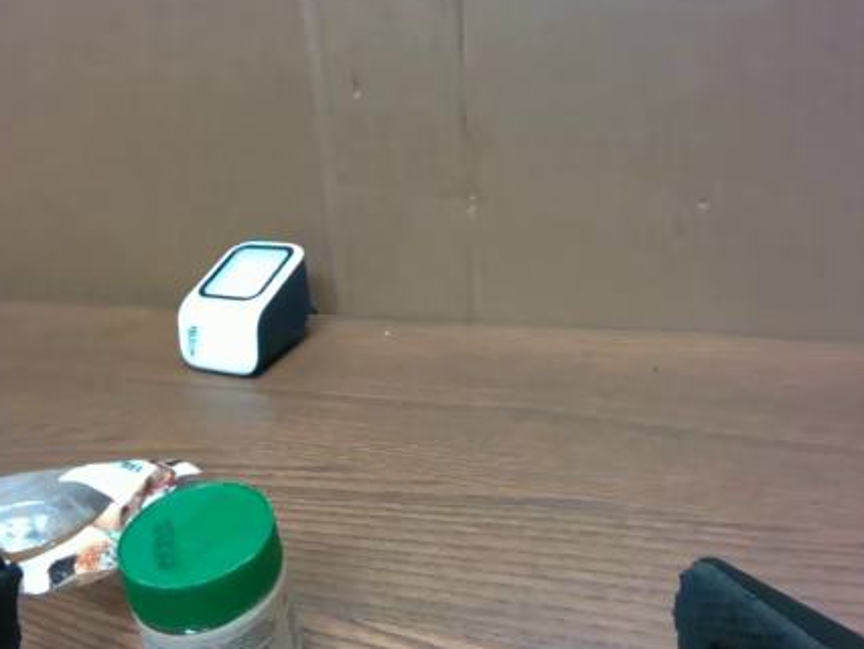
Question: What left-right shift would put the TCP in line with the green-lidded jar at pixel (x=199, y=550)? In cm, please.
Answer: 6.6 to the left

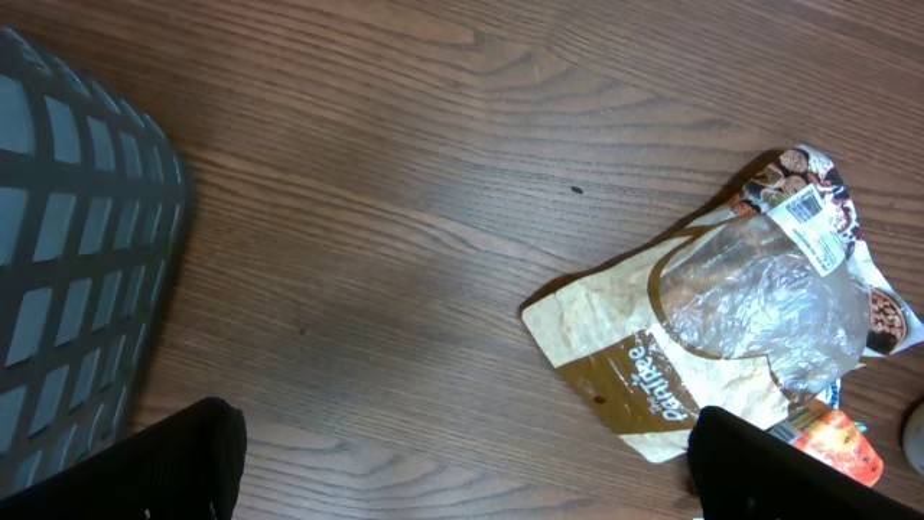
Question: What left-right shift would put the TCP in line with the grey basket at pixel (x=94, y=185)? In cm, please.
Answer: 14.4 to the left

